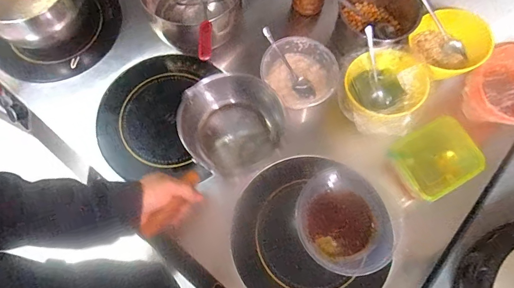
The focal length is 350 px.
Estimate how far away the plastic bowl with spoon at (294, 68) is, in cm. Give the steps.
Edges: (299, 36), (299, 109)
Actual size across the line of sight ≈ 14.6 cm
Size in the image = 109 - 36 = 73 px
Distance = focal length × actual size / size in the image = 350 × 14.6 / 73 = 70.0 cm
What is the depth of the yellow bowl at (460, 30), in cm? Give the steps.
Edges: (428, 66), (490, 27)
Actual size across the line of sight ≈ 13.9 cm
Size in the image = √((490 - 428)² + (66 - 27)²) = 73 px
Distance = focal length × actual size / size in the image = 350 × 13.9 / 73 = 66.6 cm
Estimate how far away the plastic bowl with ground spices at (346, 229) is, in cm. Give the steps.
Edges: (344, 165), (344, 275)
Actual size across the line of sight ≈ 19.9 cm
Size in the image = 275 - 165 = 110 px
Distance = focal length × actual size / size in the image = 350 × 19.9 / 110 = 63.3 cm
